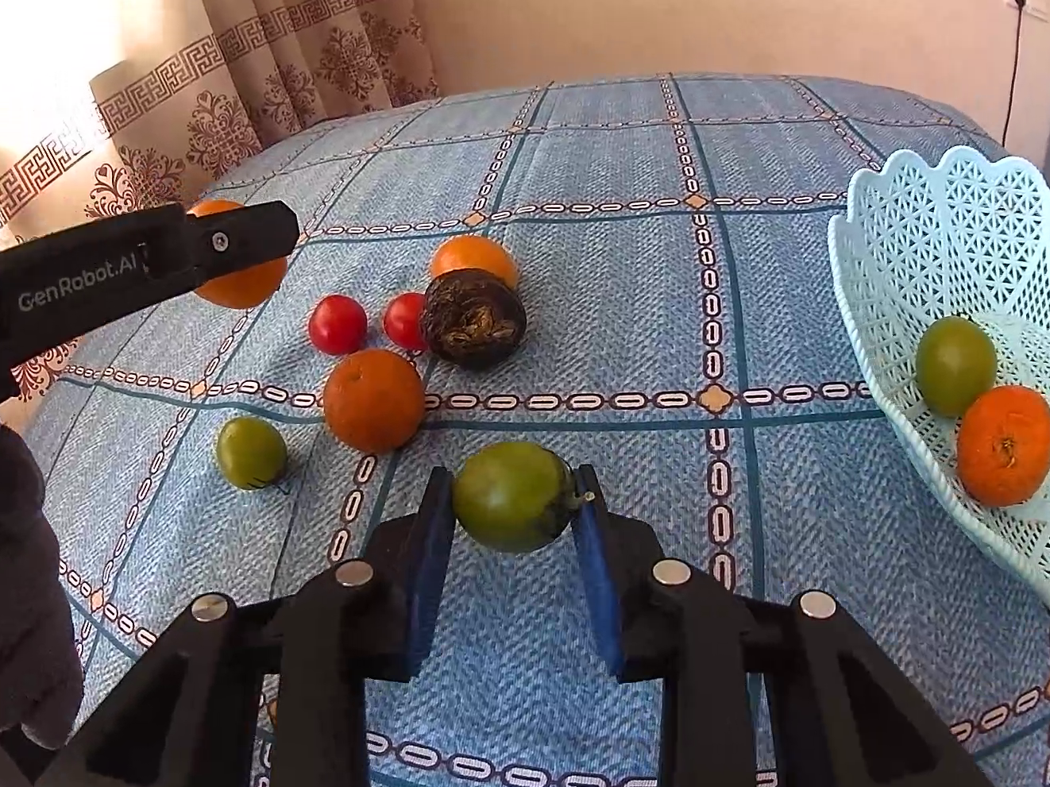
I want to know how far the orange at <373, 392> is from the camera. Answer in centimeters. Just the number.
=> 17
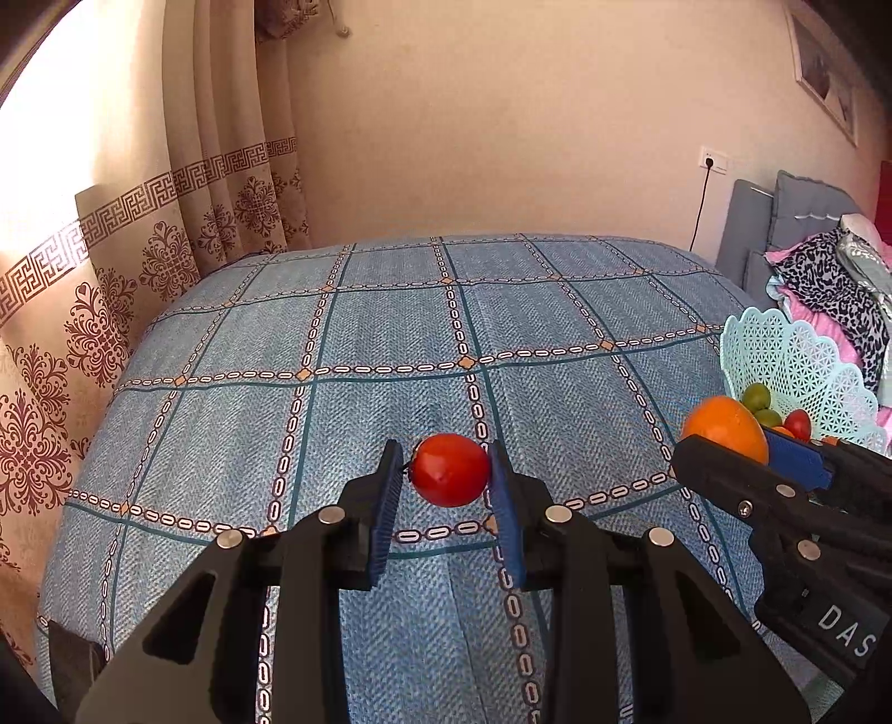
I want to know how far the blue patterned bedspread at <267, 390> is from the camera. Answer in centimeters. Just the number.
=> 24
